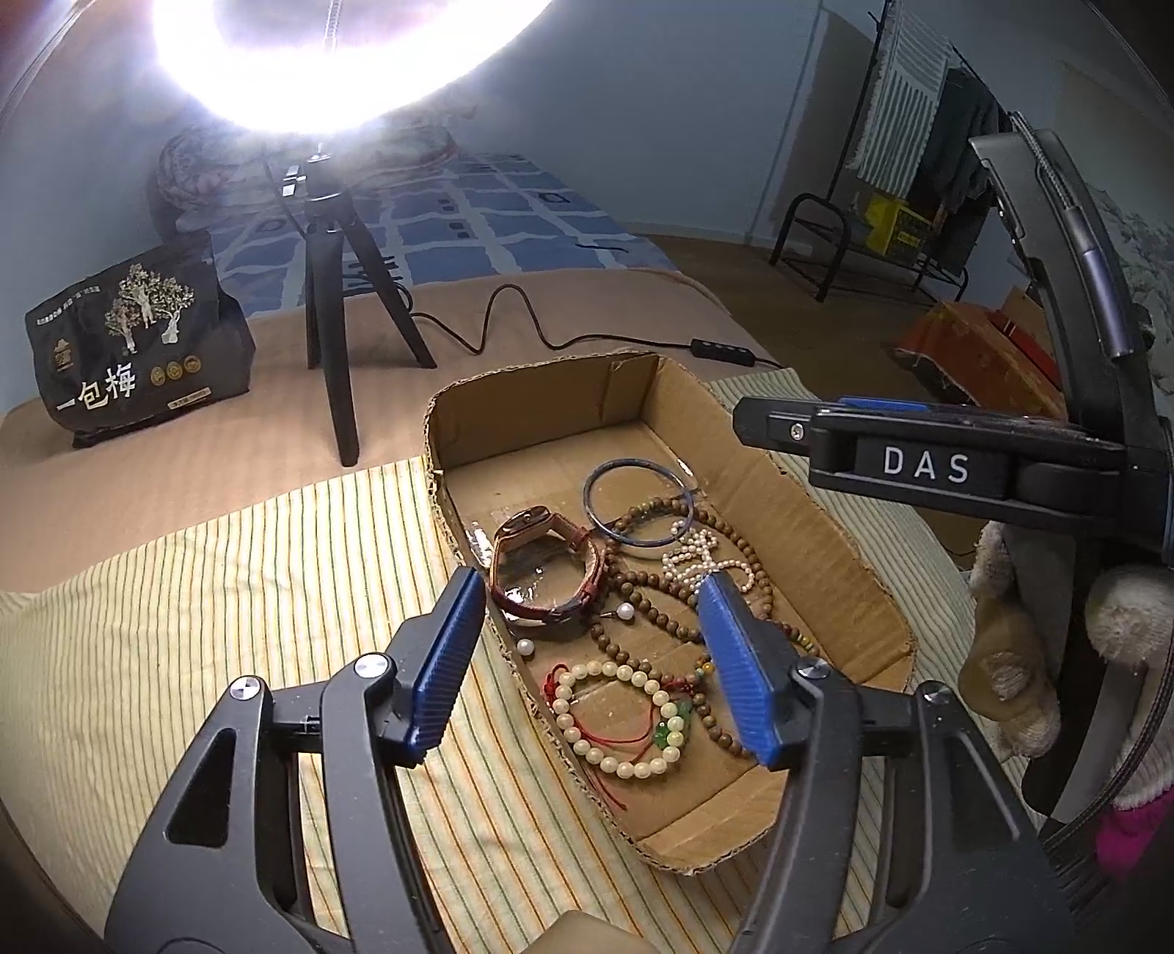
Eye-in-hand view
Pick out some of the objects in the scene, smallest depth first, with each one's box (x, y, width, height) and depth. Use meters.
1. white pearl bracelet: [552, 660, 133, 119]; 0.192 m
2. black tripod: [283, 153, 154, 314]; 0.217 m
3. brown wristwatch: [489, 506, 116, 118]; 0.231 m
4. white pearl bracelet: [661, 528, 94, 66]; 0.261 m
5. cardboard box: [426, 352, 488, 521]; 0.291 m

